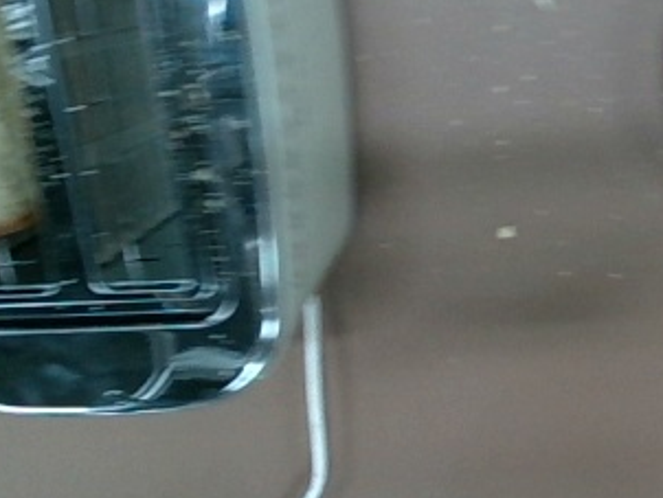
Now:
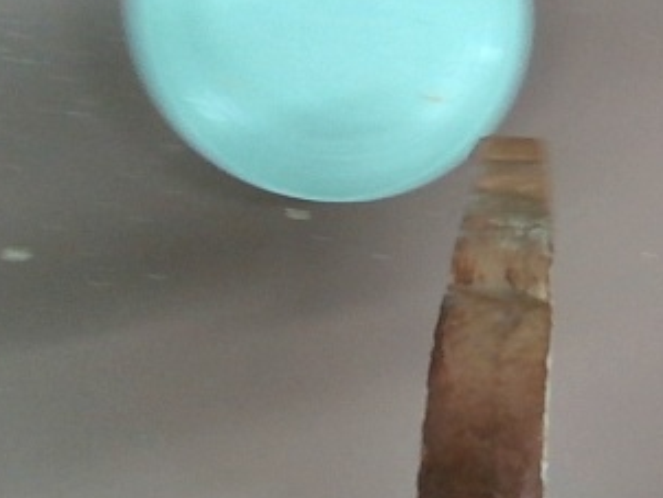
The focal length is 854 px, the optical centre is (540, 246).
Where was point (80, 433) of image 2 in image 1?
[505, 416]
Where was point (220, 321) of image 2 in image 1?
[657, 330]
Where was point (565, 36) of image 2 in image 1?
out of view
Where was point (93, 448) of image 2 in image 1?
[511, 435]
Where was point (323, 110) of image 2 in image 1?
out of view
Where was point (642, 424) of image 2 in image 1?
out of view
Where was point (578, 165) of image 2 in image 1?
out of view
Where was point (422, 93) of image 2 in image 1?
out of view
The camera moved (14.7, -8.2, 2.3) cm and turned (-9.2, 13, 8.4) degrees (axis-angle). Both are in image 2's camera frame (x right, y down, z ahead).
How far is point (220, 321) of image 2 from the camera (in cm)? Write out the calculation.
Same point in image 1: (657, 330)
Lens distortion: small
With the camera's turn undone = (657, 330) rotated by (9.2, -13, -8.4) degrees = (463, 189)
Shift in x = 463 - 220 = 243 px
Pixels from centre = 463 - 540 = -77 px
Depth = (focal length * move right - pixels from centre * move ahead) / shift = (854 * 14.7 - (-77) * 2.3) / 243 = (12553.8 - (-177.1)) / 243 = 12730.9 / 243 = 52.4 cm
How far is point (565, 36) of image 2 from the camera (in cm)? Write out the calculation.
Same point in image 1: out of view, so can't triangulate
Estimated depth ≈ 50.4 cm
